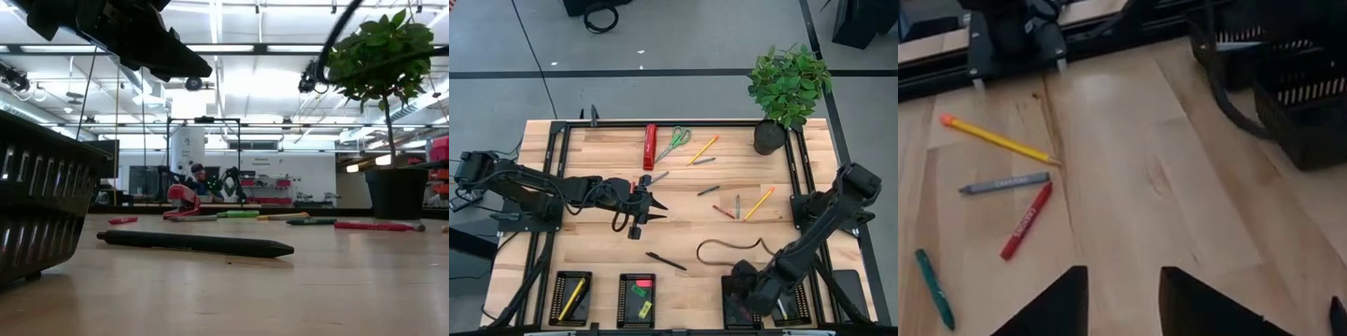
The gripper's remaining advance to be level with the red crayon @ (1024, 222) is 24.3 cm.
The gripper's remaining advance to be level with the grey stick @ (1003, 184) is 29.3 cm.
The gripper's remaining advance to be level with the green pen @ (934, 289) is 19.3 cm.
The gripper's remaining advance to be level with the yellow pencil @ (998, 140) is 35.6 cm.
